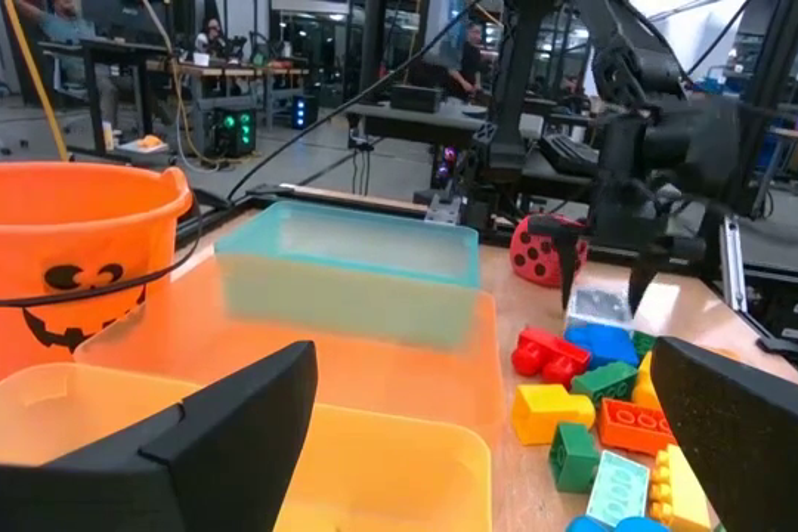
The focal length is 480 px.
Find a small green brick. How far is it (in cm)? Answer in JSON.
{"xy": [572, 457], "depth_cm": 30.5}
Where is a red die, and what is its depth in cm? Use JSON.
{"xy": [532, 256], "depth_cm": 63.1}
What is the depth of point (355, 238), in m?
0.617
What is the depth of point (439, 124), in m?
1.099
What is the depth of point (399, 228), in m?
0.614
